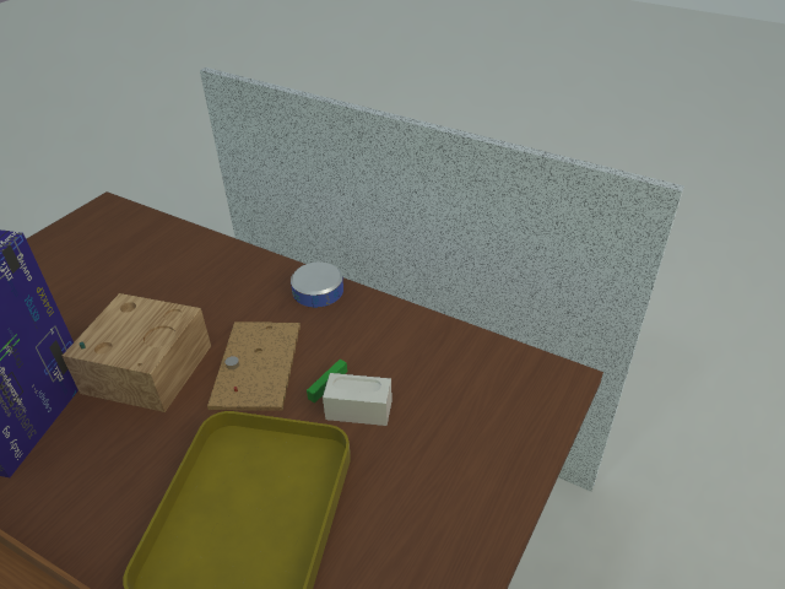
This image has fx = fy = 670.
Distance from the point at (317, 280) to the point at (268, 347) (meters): 0.145
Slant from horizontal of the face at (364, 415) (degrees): 90
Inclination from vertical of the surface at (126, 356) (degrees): 90
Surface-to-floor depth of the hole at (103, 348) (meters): 0.008
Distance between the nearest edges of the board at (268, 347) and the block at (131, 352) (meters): 0.027
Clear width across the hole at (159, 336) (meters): 0.043
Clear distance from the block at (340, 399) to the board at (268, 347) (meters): 0.063
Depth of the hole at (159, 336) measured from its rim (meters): 0.004
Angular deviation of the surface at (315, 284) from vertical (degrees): 90
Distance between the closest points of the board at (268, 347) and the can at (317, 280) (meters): 0.042
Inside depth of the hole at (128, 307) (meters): 0.011
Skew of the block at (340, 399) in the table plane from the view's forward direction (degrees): 81
